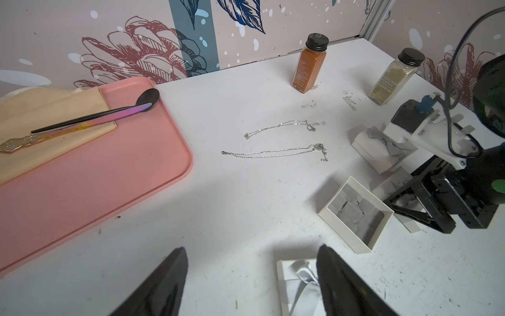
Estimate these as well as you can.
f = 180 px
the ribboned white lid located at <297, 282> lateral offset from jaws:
right: 5.1 centimetres
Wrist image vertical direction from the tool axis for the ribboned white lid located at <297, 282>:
down
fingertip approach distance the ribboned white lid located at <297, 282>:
5.1 centimetres
